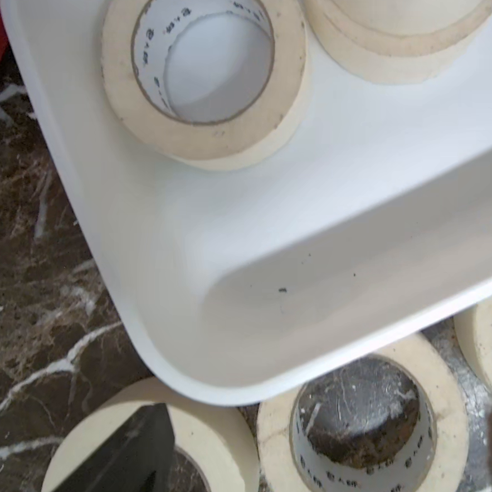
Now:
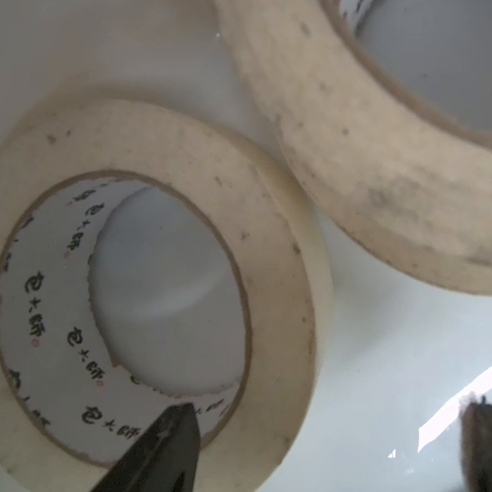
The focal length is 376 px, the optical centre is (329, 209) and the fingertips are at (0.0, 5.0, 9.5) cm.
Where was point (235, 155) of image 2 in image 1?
out of view
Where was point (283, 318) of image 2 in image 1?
[290, 56]
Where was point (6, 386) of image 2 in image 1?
[132, 72]
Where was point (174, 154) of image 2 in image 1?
out of view
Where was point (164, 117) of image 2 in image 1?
out of view
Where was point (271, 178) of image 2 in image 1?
out of view
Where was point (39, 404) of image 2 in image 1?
[145, 88]
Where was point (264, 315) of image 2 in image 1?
[281, 53]
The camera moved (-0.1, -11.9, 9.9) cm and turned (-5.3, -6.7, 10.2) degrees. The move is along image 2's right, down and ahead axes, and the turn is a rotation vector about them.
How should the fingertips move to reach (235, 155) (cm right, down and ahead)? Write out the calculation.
In image 1: out of view, so can't triangulate
Estimated depth ~ 9.6 cm
Right of the camera = (x - centre x) * depth / focal length = (235 - 329) * 9.6 / 376 = -2.4 cm
Down from the camera = (y - centre y) * depth / focal length = (155 - 209) * 9.6 / 376 = -1.4 cm
From the fingertips = (right, down, depth) - fingertips = (-2.4, -1.4, 9.6) - (0.0, 5.0, 9.5) = (-2.4, -6.4, 0.1) cm
Between the fingers? no
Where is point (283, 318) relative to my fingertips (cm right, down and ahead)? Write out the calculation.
In image 1: (290, 56)
Lens distortion: small, but non-square pixels can throw off triangulation
Estimated depth ~ 9.6 cm
Right of the camera ~ -1.2 cm
Down from the camera ~ 2.6 cm
From the fingertips = (right, down, depth) - fingertips = (-1.2, 2.6, 9.6) - (0.0, 5.0, 9.5) = (-1.2, -2.4, 0.1) cm
Between the fingers? no
